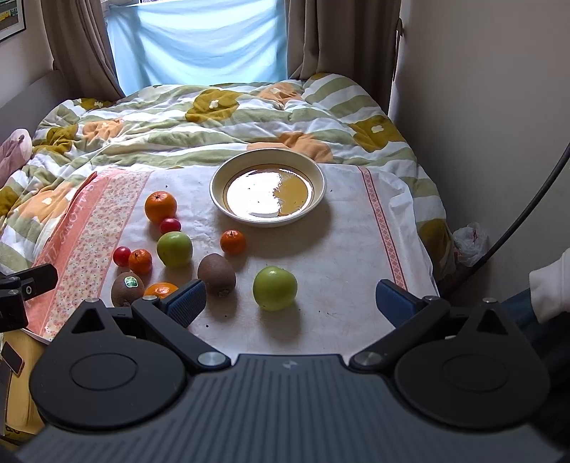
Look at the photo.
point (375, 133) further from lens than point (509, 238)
Yes

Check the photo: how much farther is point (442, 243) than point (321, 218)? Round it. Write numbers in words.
Twenty centimetres

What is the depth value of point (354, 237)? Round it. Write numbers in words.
Forty centimetres

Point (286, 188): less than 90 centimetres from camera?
Yes

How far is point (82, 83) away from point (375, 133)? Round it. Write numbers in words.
One hundred seventy-three centimetres

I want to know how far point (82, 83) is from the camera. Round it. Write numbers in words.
One hundred thirteen centimetres

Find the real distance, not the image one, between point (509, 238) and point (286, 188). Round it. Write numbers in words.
Sixty-seven centimetres

